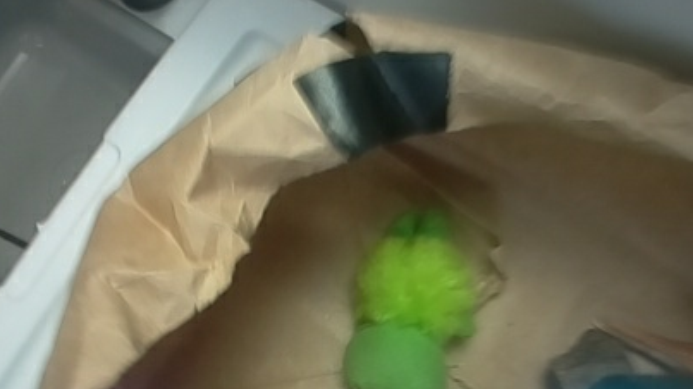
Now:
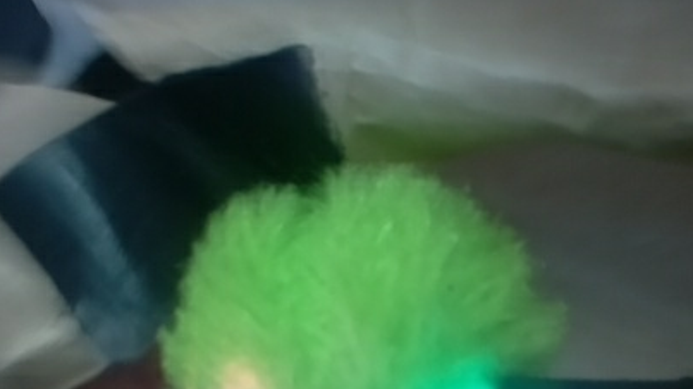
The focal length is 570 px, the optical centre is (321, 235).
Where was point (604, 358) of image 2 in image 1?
[508, 270]
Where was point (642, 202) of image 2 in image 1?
[551, 172]
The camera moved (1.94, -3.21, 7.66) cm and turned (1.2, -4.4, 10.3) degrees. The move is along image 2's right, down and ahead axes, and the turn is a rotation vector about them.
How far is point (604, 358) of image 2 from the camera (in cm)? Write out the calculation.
Same point in image 1: (508, 270)
Lens distortion: small
With the camera's turn undone = (508, 270) rotated by (-1.2, 4.4, -10.3) degrees = (562, 244)
Parallax in y = 244 - 358 = -114 px
Pixels from centre = 244 - 235 = 9 px
Depth = (focal length × move down - pixels from centre × move ahead) / parallax = (570 × (-3.21) - 9 × 7.66) / (-114) = (-1829.7 - 68.94) / (-114) = -1898.64 / (-114) = 16.7 cm
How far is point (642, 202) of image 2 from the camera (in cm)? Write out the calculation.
Same point in image 1: (551, 172)
Lens distortion: too large to triangulate
Depth by eye ≈ 16.1 cm
